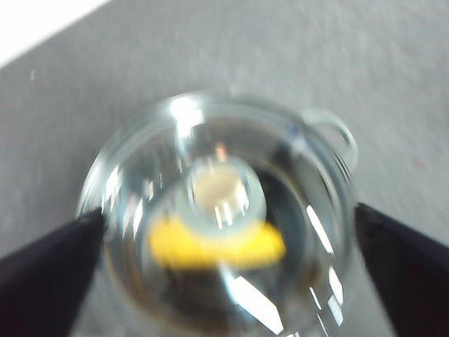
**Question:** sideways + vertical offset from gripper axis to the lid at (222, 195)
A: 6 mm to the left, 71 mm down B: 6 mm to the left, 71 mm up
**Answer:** A

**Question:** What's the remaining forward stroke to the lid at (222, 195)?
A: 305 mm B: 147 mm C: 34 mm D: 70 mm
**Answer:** B

